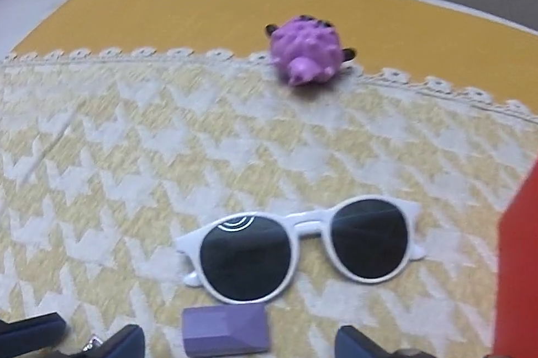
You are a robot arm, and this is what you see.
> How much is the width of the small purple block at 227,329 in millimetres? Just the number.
22
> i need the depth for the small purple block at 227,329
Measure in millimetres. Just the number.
175
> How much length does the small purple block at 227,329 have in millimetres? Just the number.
38
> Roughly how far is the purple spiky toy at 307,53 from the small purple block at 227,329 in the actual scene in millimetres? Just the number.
186
